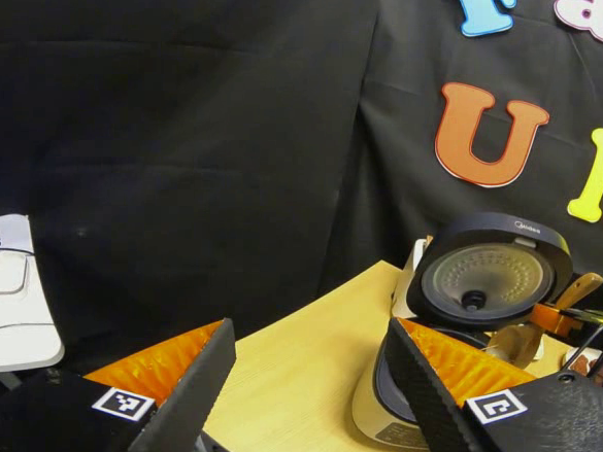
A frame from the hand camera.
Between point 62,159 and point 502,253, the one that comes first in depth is point 502,253.
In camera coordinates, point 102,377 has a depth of 8.8 cm.
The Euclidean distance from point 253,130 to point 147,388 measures 78.1 cm.
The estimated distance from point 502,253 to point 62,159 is 80.0 cm.
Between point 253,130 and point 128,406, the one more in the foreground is point 128,406.
